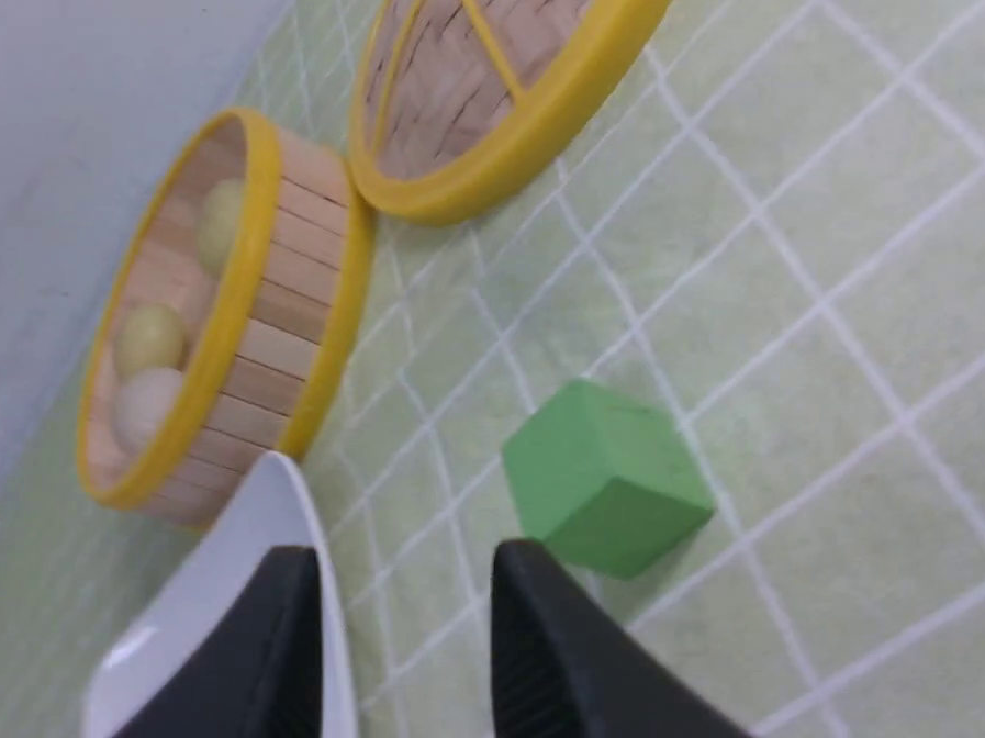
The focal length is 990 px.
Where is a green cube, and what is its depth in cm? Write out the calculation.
Pixel: (611, 498)
Edge pixels: (542, 405), (660, 555)
Span in the image = sqrt((660 - 542)^2 + (555 - 405)^2) = 191 px
Actual span: about 5.0 cm
Distance = focal length * actual span / span in the image = 990 * 5.0 / 191 = 25.9 cm
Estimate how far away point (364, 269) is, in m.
0.48
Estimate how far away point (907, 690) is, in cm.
20.0
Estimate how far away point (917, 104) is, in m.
0.24
